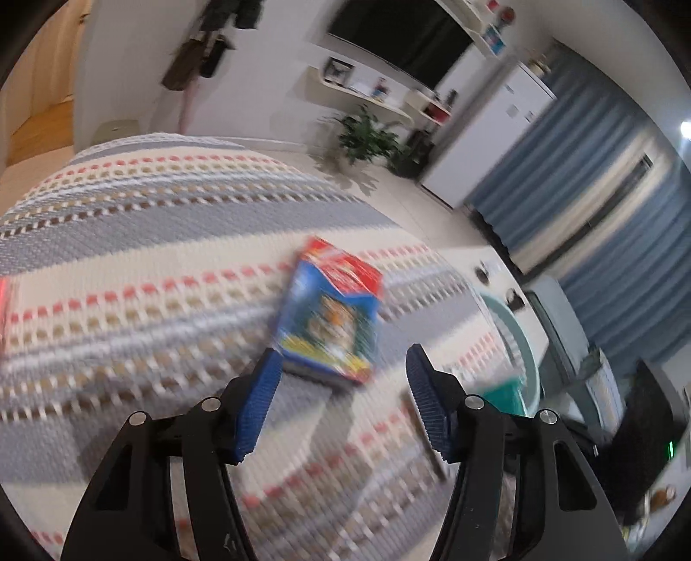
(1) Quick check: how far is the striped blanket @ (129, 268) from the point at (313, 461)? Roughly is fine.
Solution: approximately 149 mm
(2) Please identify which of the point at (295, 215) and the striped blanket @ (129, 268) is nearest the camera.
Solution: the striped blanket @ (129, 268)
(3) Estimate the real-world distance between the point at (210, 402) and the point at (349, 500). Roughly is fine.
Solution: approximately 97 mm
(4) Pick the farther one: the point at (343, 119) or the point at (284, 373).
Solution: the point at (343, 119)
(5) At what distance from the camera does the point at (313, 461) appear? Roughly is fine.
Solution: approximately 116 mm
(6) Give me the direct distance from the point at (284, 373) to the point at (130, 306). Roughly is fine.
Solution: approximately 94 mm
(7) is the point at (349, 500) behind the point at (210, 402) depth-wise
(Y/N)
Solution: Y
